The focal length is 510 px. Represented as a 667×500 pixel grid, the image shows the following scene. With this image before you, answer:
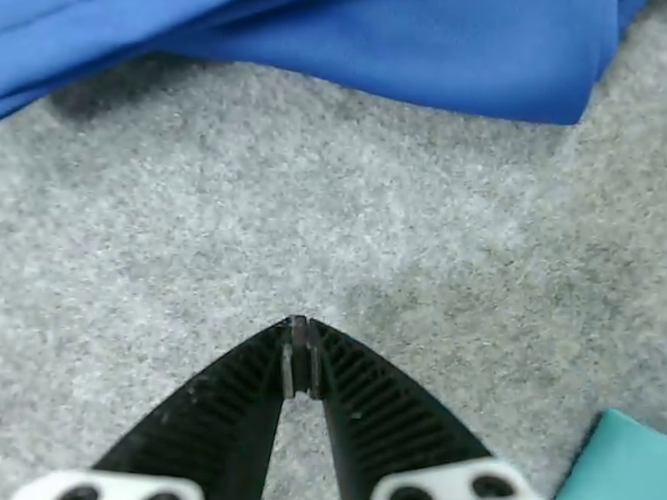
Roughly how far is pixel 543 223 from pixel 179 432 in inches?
4.34

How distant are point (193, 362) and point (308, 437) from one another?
0.04 meters

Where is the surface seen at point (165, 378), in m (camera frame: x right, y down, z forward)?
(-0.049, 0.037, 0.150)

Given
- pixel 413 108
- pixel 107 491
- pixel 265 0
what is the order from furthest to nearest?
1. pixel 413 108
2. pixel 265 0
3. pixel 107 491

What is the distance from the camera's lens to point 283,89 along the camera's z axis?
0.14 metres

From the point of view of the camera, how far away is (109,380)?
0.15 meters

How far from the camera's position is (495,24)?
0.12m

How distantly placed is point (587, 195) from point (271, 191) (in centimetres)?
8.8

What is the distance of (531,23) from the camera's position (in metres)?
0.11

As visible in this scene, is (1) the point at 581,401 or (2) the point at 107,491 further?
(1) the point at 581,401

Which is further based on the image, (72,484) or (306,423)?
(306,423)

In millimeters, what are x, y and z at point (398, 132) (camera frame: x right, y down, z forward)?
(18, -32, 142)

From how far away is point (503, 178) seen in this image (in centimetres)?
14.4

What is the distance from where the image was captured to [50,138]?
0.14 m

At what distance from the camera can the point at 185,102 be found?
0.14 metres

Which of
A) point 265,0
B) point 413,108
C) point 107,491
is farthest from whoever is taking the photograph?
point 413,108

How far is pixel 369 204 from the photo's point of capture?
144 mm

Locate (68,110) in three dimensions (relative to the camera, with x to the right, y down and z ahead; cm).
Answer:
(-7.1, -3.7, 13.7)

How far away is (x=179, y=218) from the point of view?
14.3 cm

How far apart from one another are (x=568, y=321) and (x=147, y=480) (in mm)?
122

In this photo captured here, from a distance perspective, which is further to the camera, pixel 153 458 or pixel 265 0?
pixel 265 0

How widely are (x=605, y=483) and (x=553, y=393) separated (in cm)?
2.8

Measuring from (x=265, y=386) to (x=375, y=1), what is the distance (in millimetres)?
90
